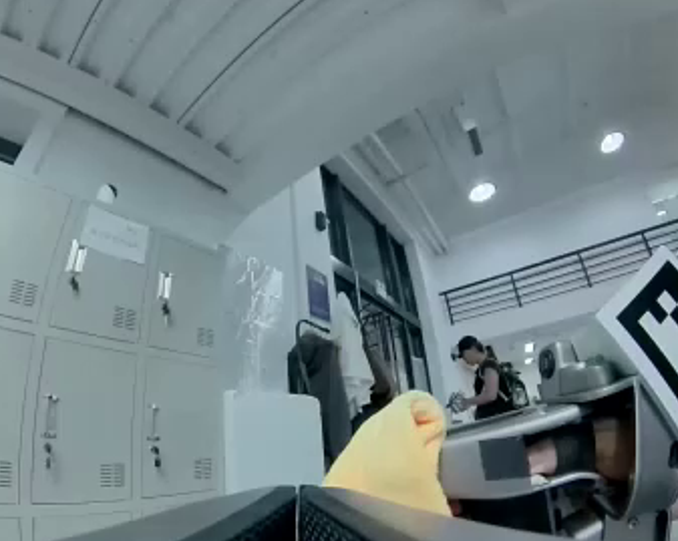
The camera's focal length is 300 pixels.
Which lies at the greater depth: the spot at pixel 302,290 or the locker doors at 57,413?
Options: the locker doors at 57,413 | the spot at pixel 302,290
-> the spot at pixel 302,290
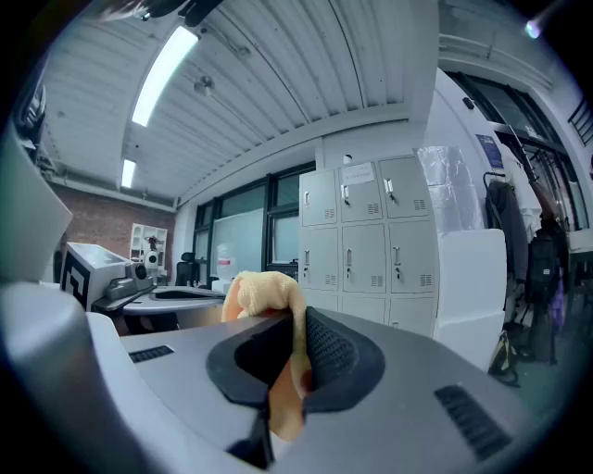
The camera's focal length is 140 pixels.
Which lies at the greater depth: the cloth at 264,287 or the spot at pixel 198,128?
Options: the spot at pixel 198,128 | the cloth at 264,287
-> the spot at pixel 198,128
